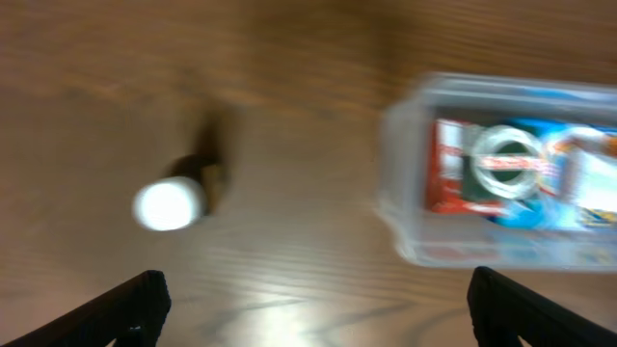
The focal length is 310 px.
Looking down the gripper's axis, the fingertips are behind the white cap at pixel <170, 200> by 9 centimeters.
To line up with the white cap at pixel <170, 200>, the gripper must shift left.
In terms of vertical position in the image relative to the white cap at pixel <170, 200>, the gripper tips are further down.
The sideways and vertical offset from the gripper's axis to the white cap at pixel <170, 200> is 8 centimeters left and 2 centimeters down.
